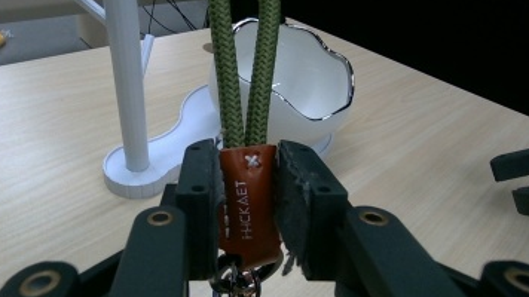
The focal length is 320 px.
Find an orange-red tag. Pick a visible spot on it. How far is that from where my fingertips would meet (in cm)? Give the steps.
Where the fingertips would meet: pixel (249, 165), depth ≈ 11.4 cm
Orange-red tag: pixel (248, 230), depth ≈ 9.2 cm
Forward = object depth − fingertip depth = 9.2 − 11.4 = -2.2 cm
Right of the fingertips ≈ -0.2 cm
Down from the fingertips ≈ 1.7 cm
Straight-line distance = √(forward² + right² + down²) = √((-2.2)² + (-0.2)² + 1.7²) = 2.8 cm
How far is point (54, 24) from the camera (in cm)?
209.6
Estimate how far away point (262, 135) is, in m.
0.097
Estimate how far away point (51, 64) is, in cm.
43.7
